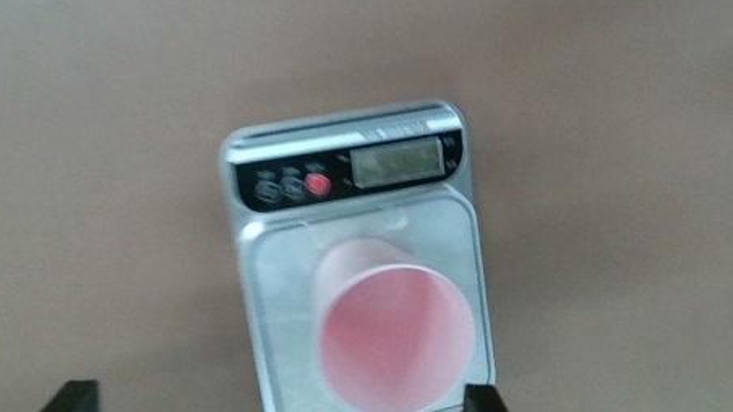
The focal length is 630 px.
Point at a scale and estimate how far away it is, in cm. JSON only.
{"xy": [279, 323], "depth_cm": 35.2}
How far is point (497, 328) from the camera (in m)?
0.414
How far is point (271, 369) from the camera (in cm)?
36.1
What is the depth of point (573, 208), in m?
0.405
